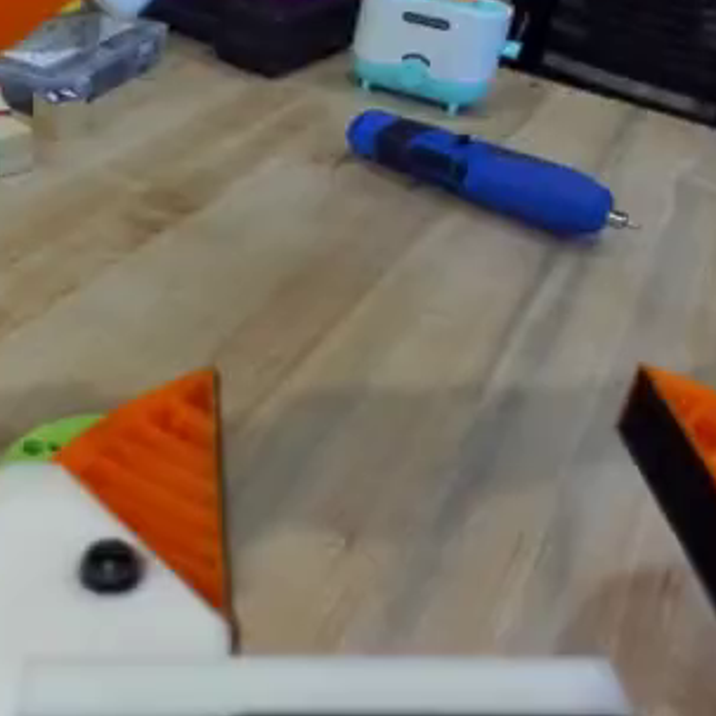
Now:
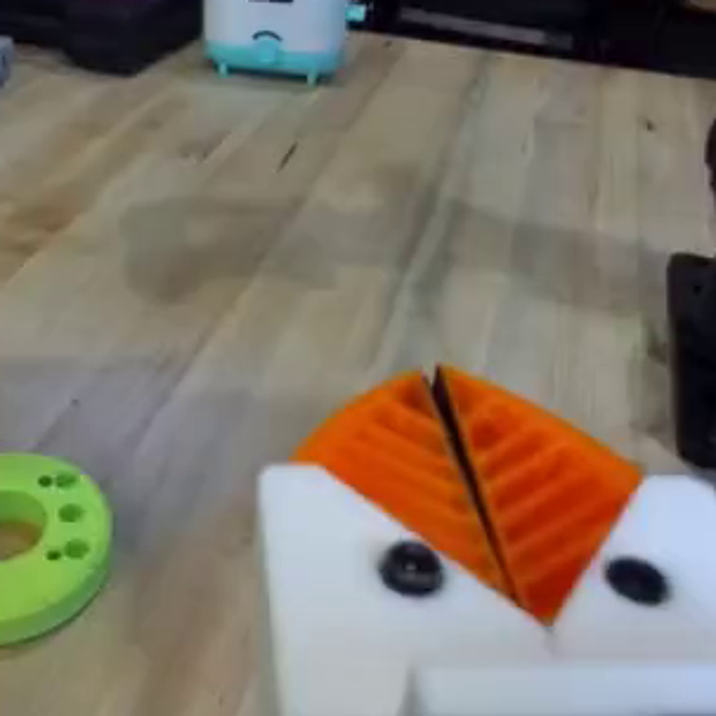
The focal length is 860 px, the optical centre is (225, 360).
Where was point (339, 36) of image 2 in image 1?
[488, 70]
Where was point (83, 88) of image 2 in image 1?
[227, 83]
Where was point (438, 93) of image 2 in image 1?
[579, 141]
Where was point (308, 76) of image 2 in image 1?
[450, 105]
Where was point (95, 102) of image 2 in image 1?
[237, 99]
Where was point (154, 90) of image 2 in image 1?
[296, 96]
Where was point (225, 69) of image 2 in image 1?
[368, 86]
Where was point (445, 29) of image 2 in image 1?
[588, 80]
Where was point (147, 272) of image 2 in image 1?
[267, 269]
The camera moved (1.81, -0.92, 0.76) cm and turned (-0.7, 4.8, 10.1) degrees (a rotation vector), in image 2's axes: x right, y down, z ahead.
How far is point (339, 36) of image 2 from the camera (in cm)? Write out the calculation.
Match in image 1: (488, 70)
Lens distortion: small
With the camera's turn undone = (488, 70) rotated by (0.7, -4.8, -10.1) degrees = (358, 29)
Parallax in x = 358 - 339 = 19 px
Pixels from centre = 358 - 225 = 133 px
Depth = (focal length · move right - pixels from centre · move ahead) / parallax = (860 · 1.81 - 133 · 0.76) / 19 = (1556.6 - 101.08) / 19 = 1455.52 / 19 = 76.6 cm
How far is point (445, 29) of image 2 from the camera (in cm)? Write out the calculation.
Match in image 1: (588, 80)
Lens distortion: small
With the camera's turn undone = (588, 80) rotated by (0.7, -4.8, -10.1) degrees = (454, 25)
Parallax in x = 454 - 445 = 9 px, too small to triangulate
Depth ≈ 170.6 cm
